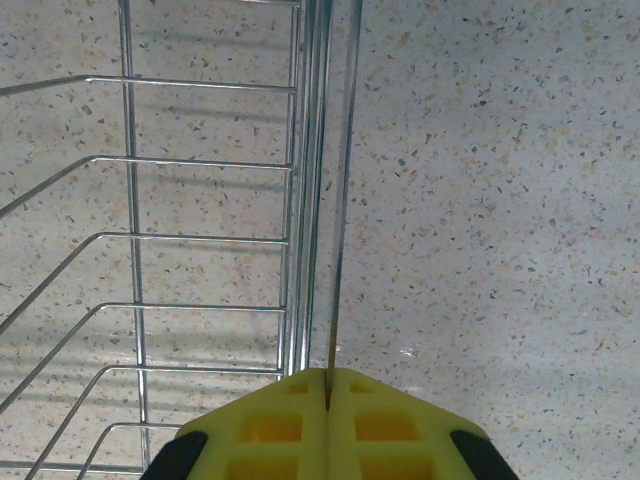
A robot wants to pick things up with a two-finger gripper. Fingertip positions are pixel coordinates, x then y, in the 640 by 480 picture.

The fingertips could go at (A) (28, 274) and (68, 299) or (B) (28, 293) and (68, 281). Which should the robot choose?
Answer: A

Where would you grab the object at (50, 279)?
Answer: [[42, 250], [84, 286]]

